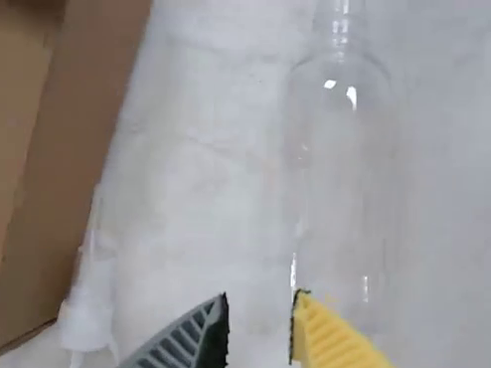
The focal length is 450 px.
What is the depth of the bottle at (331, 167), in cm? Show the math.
True size ≈ 4.3 cm
Edge pixels: (287, 169), (392, 166)
Size in pixels = sqrt((392 - 287)^2 + (169 - 166)^2) = 105 px
Depth = focal length * true size / size in pixels = 450 * 4.3 / 105 = 18.4 cm
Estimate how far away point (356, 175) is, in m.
0.18
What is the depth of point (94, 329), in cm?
21.2
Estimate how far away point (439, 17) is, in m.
0.17
